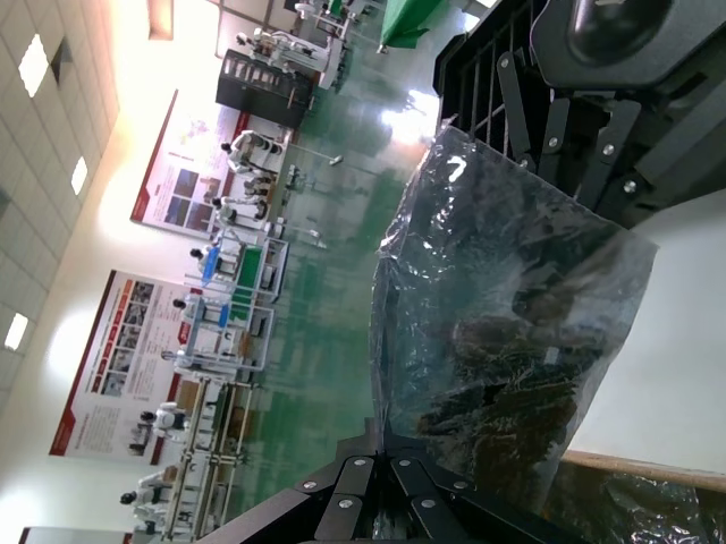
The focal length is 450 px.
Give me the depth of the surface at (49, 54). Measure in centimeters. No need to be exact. About 547 centimeters.
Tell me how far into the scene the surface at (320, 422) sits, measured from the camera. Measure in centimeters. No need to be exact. Looks like 381 centimeters.
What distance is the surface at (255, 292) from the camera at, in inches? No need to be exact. It's roughly 269 inches from the lens.
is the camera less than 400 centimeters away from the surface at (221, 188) Nope
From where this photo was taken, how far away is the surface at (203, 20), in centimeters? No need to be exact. It's about 789 centimeters away.
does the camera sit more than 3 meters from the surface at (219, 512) Yep
